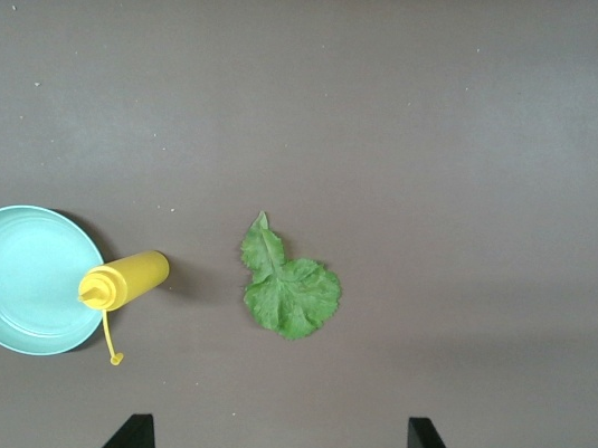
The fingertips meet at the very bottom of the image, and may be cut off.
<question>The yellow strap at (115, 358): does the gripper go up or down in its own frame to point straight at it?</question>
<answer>down</answer>
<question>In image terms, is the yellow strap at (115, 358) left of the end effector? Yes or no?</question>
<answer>yes</answer>
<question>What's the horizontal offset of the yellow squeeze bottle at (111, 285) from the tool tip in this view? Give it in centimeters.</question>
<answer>18.6 centimeters to the left</answer>
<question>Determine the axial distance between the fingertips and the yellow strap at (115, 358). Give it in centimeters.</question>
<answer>30.2 centimeters</answer>
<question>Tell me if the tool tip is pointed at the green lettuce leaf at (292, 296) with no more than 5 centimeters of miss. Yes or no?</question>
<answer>yes</answer>
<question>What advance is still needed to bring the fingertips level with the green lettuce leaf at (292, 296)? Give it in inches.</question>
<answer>16.0 inches</answer>
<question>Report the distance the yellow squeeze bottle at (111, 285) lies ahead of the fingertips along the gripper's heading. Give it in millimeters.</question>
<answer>266 millimeters</answer>
